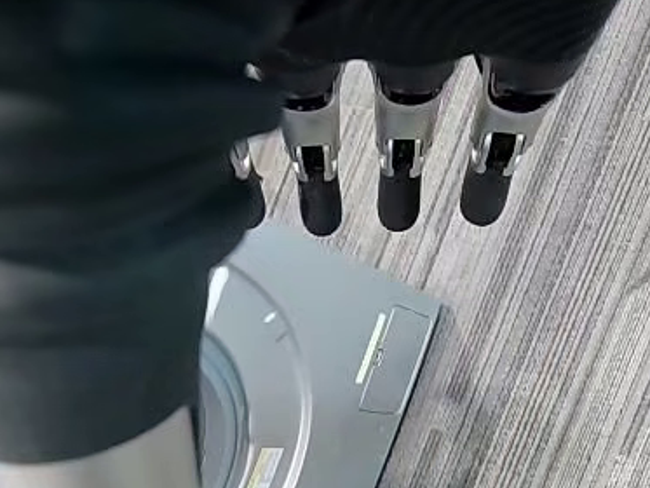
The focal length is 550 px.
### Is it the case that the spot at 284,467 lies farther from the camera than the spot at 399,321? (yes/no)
no

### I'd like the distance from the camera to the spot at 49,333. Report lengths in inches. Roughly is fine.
3 inches

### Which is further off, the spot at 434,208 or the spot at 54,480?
the spot at 434,208

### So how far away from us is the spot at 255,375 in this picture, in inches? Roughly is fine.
21 inches

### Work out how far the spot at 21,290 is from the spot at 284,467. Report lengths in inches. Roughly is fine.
23 inches

